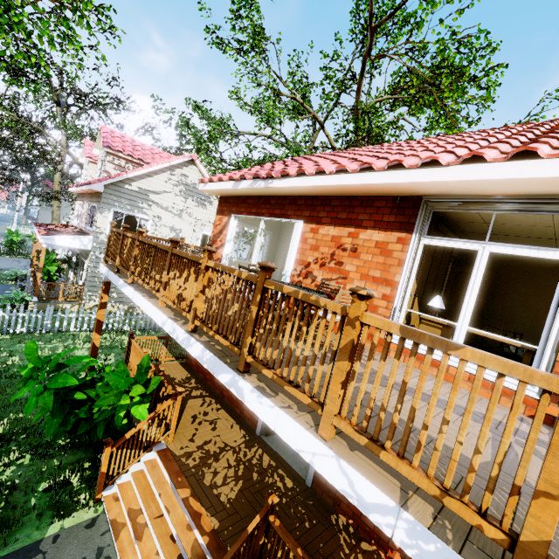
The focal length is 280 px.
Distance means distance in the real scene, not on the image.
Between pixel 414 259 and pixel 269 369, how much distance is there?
3.30m

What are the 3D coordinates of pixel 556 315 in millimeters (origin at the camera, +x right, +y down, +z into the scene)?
(3300, 431, 3326)

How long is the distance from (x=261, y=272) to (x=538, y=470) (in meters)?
2.80

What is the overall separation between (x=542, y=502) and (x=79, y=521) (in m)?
6.35

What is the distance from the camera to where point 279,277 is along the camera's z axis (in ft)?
36.0

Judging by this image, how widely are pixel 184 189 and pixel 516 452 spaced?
680 inches

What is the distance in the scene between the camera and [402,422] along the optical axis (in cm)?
251

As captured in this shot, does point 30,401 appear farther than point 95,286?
No

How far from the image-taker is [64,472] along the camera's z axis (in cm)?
540

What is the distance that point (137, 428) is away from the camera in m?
5.18

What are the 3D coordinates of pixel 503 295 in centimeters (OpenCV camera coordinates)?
(596, 43, 743)

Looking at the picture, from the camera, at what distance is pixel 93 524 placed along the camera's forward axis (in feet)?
15.1

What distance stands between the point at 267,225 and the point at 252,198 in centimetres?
282

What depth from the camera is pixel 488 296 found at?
25.1 ft

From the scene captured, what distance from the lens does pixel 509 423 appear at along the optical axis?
4.33 feet

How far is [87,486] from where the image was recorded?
5215 mm

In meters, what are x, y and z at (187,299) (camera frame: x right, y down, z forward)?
(-1.26, 0.27, 3.83)

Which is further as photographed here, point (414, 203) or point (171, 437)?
point (171, 437)

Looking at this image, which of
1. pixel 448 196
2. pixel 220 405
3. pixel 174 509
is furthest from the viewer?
pixel 220 405

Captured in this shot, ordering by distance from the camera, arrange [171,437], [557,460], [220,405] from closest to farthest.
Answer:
1. [557,460]
2. [171,437]
3. [220,405]

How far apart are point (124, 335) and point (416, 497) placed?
518 inches

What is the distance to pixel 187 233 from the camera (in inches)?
671

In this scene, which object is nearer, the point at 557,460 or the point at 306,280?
the point at 557,460
